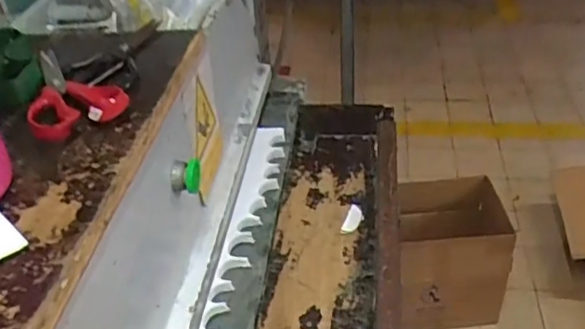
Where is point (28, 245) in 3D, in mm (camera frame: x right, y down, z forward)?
(-200, 61, 483)

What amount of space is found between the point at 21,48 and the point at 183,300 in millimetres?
347

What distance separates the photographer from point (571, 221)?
6.037 ft

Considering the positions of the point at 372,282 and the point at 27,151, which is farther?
the point at 372,282

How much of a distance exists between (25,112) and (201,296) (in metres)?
0.278

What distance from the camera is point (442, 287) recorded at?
5.748 feet

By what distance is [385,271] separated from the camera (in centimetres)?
75.9

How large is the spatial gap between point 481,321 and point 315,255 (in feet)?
4.014

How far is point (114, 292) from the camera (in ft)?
1.834

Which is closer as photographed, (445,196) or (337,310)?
(337,310)

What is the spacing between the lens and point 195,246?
2.534ft

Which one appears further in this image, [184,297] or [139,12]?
[139,12]

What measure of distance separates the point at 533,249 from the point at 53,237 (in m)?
1.800

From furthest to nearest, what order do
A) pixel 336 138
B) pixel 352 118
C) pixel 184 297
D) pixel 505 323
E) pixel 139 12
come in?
1. pixel 505 323
2. pixel 352 118
3. pixel 336 138
4. pixel 139 12
5. pixel 184 297

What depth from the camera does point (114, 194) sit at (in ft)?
1.734

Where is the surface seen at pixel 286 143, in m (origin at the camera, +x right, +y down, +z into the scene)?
(-0.009, -0.035, 1.037)

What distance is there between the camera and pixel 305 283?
0.804 meters

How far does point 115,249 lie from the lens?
54.9 cm

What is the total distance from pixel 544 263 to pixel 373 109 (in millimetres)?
1152

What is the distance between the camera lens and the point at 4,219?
50.5 cm

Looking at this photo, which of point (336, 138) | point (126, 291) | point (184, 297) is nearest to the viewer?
point (126, 291)

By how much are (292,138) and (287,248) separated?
270 mm

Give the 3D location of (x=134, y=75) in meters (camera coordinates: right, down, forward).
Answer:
(-0.172, -0.097, 0.696)
